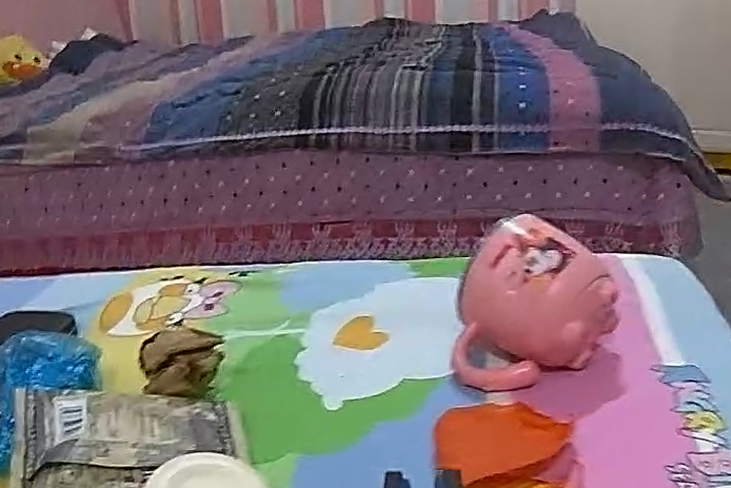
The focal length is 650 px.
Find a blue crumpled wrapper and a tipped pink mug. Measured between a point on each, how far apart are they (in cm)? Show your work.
Blue crumpled wrapper: pixel (41, 365), depth ≈ 32.1 cm
Tipped pink mug: pixel (537, 301), depth ≈ 34.4 cm
Gap in the image plane ≈ 27.7 cm
Depth gap = 34.4 - 32.1 = 2.3 cm
Total distance = sqrt(gap in the image plane^2 + depth gap^2) = sqrt(27.7^2 + 2.3^2) = 27.8 cm
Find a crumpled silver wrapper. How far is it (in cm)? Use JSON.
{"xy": [115, 464], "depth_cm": 27.8}
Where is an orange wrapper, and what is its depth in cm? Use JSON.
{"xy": [506, 461], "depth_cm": 27.2}
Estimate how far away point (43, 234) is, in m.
1.24
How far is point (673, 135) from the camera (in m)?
1.00
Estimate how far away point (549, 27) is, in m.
2.05
